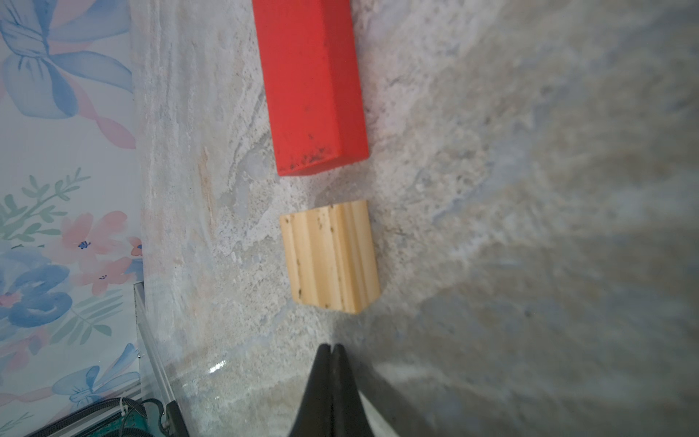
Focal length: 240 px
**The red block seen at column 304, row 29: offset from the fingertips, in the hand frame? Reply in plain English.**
9 mm to the left, 101 mm up and 19 mm forward to reach the red block seen at column 304, row 29.

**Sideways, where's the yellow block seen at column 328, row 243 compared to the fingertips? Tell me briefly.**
It comes to 2 mm to the left.

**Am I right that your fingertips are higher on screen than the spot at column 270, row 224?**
No.

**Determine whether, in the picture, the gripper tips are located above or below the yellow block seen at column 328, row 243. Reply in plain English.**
In the picture, the gripper tips are below the yellow block seen at column 328, row 243.

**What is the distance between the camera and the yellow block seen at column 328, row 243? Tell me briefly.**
The depth is 72 mm.

